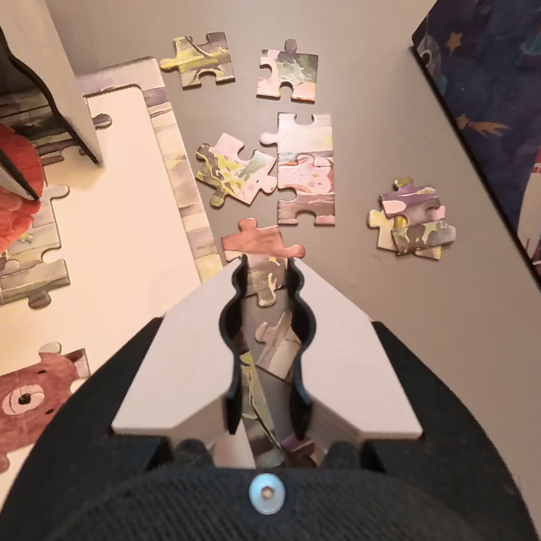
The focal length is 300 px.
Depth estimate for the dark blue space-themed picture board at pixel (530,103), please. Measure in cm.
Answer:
14.7 cm.
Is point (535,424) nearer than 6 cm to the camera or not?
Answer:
No.
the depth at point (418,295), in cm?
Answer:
15.6 cm.
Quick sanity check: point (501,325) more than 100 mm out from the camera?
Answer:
Yes.
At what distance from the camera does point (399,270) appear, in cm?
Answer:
15.9 cm.
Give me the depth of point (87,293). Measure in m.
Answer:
0.150 m.
